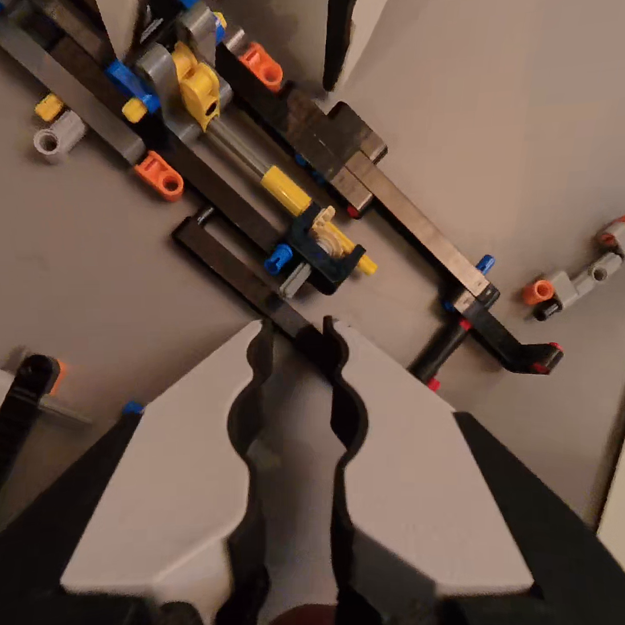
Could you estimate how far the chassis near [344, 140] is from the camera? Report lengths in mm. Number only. 162
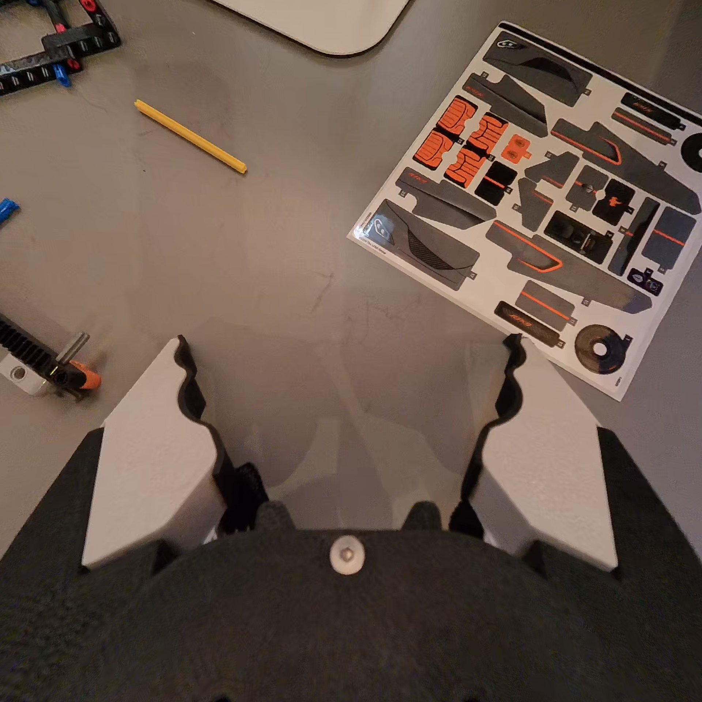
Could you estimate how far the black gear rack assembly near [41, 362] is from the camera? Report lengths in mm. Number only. 125
